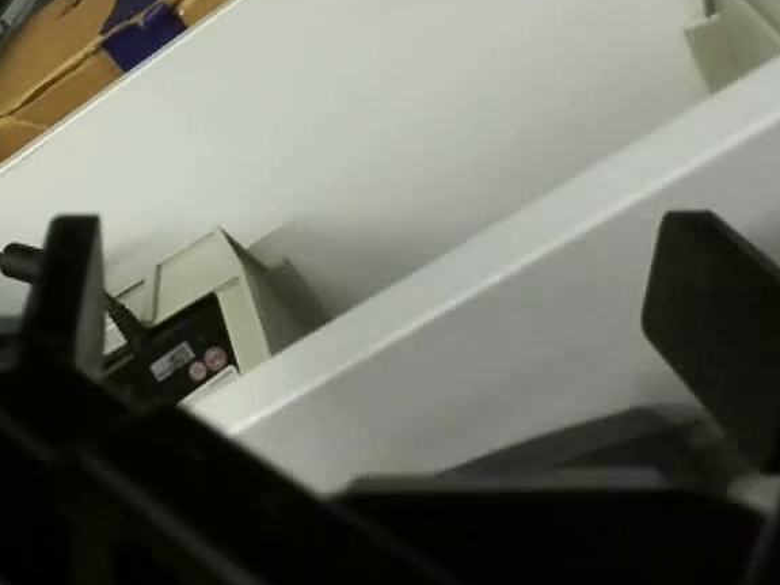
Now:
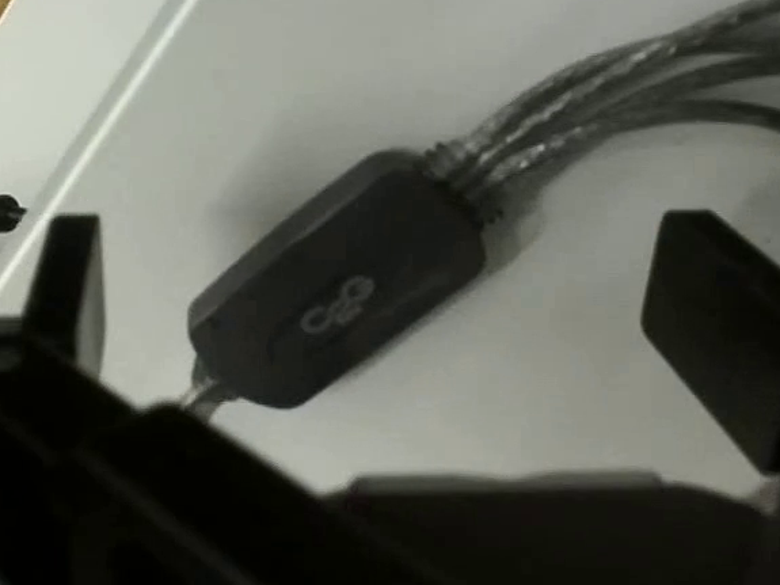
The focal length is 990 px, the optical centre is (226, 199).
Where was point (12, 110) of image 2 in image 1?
[82, 176]
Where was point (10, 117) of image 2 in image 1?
[77, 181]
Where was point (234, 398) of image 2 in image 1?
hidden
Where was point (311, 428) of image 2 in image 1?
out of view
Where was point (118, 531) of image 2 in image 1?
on the gripper
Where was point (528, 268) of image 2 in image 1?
hidden
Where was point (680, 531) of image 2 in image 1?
on the gripper
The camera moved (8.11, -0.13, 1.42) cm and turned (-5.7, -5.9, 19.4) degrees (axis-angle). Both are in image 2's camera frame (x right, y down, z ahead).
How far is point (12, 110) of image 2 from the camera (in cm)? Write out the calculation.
Same point in image 1: (82, 176)
Lens distortion: small
With the camera's turn undone = (82, 176) rotated by (5.7, 5.9, -19.4) degrees = (167, 111)
Disparity in x = 167 - 12 = 155 px
Pixels from centre = 167 - 226 = -59 px
Depth = (focal length * move right - pixels from centre * move ahead) / disparity = (990 * 8.11 - (-59) * 1.42) / 155 = (8028.9 - (-83.78)) / 155 = 8112.68 / 155 = 52.3 cm
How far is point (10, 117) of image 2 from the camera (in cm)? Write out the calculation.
Same point in image 1: (77, 181)
Lens distortion: small
With the camera's turn undone = (77, 181) rotated by (5.7, 5.9, -19.4) degrees = (164, 118)
Disparity in x = 164 - 10 = 154 px
Pixels from centre = 164 - 226 = -62 px
Depth = (focal length * move right - pixels from centre * move ahead) / disparity = (990 * 8.11 - (-62) * 1.42) / 154 = (8028.9 - (-88.04)) / 154 = 8116.94 / 154 = 52.7 cm
